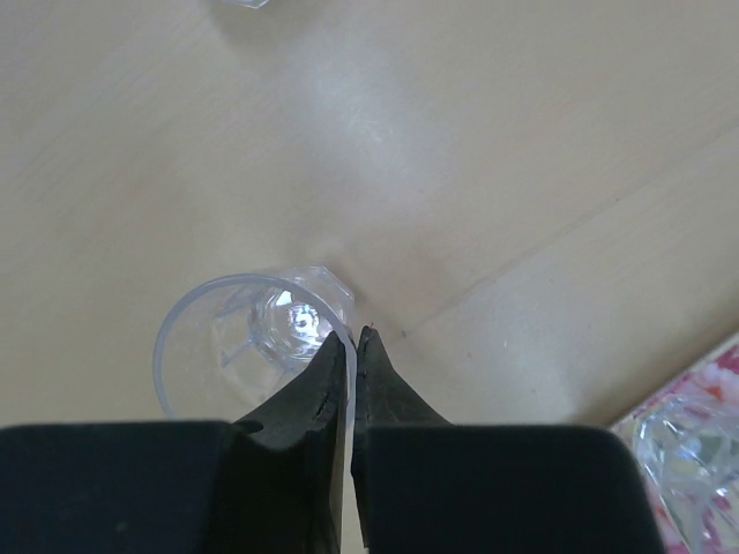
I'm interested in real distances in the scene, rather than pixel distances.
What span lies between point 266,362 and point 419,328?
0.08m

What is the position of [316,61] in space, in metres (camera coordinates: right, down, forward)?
(-0.026, -0.103, 0.215)

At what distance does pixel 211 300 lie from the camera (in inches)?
9.17

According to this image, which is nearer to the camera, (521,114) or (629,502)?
(629,502)

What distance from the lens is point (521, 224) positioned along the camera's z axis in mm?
214

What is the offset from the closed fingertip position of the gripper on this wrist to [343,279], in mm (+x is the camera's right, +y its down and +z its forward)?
(-9, -19, 79)

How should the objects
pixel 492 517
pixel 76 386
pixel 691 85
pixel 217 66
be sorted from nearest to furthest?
pixel 492 517 → pixel 691 85 → pixel 217 66 → pixel 76 386

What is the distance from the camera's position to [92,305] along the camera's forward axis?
0.813 feet

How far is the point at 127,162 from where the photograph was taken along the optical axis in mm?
234

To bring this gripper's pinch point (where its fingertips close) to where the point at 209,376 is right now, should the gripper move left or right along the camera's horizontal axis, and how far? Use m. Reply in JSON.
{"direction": "left", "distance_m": 0.078}

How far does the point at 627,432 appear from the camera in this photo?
216 mm

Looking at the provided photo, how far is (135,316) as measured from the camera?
246mm

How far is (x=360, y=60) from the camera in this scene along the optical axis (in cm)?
21.2

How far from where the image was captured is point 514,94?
206 mm

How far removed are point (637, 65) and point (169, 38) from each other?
219 millimetres

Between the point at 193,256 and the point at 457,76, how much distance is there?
0.16 meters

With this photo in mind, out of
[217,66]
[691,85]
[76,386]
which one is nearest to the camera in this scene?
[691,85]

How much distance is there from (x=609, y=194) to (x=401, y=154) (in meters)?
0.10

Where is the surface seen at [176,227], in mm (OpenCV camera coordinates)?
(-101, -27, 235)

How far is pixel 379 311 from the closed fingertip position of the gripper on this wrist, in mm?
80

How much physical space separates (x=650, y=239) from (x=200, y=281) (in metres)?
0.22

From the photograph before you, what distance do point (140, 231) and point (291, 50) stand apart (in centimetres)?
12.0

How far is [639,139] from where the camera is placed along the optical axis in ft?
0.66

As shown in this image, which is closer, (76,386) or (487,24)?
(487,24)

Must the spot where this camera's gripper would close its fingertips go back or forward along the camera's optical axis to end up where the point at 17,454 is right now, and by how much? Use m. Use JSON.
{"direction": "back", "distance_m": 0.117}

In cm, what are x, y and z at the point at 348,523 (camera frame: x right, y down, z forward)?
(-0.3, 3.4, 6.3)
